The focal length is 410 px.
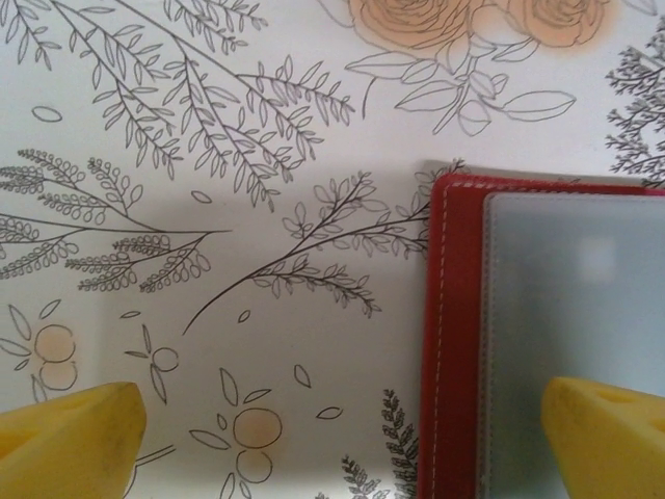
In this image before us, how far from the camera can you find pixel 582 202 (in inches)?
4.11

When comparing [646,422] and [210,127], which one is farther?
[210,127]

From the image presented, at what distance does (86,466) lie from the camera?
0.245 ft

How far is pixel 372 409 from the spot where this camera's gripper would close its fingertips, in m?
0.018

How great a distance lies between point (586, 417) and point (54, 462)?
0.317 ft

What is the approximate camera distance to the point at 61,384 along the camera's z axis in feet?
0.347

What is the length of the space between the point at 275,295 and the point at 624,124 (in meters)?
0.108

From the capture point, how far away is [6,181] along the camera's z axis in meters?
0.107

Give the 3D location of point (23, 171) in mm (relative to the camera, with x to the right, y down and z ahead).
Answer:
(-84, -21, 107)

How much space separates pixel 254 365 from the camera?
4.23 inches

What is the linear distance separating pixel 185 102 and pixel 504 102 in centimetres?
8.8

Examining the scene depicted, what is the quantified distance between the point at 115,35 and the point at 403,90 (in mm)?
80

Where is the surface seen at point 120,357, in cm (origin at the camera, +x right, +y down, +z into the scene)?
(-5.7, 2.8, 10.6)

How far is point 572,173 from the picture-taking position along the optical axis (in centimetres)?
11.2

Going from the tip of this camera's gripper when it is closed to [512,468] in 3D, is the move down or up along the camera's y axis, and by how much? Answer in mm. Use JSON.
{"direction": "down", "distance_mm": 20}

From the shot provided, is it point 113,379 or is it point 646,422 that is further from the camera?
point 113,379

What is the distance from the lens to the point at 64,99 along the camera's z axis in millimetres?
108

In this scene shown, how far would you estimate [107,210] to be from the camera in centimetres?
10.8

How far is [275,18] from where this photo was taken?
4.36 inches

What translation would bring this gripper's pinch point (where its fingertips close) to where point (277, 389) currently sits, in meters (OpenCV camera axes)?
(-0.017, 0.003, 0.014)

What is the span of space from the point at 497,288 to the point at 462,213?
21mm

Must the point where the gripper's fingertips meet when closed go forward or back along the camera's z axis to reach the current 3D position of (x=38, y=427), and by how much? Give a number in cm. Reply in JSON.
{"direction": "back", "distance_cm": 2.3}

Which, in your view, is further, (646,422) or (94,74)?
(94,74)

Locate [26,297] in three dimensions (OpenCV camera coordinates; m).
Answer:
(-0.082, 0.013, 0.106)
